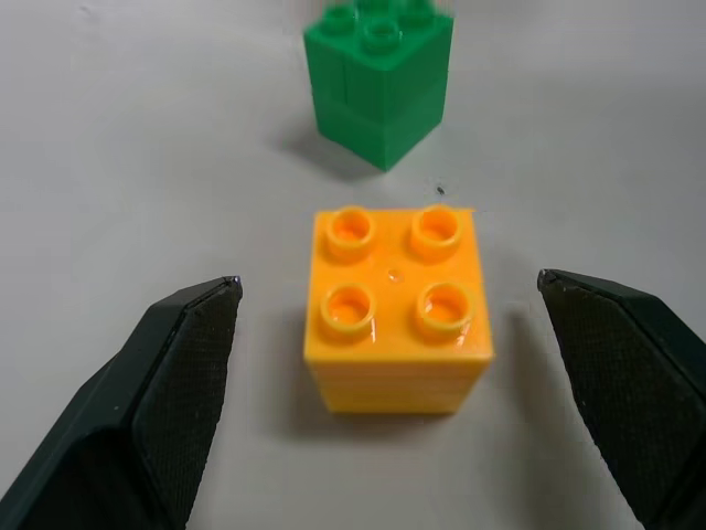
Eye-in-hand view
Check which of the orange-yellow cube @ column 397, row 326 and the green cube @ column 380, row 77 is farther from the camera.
The green cube.
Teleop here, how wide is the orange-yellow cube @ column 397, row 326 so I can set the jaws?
1.3 in.
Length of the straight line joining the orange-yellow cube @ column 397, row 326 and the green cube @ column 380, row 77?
2.7 in.
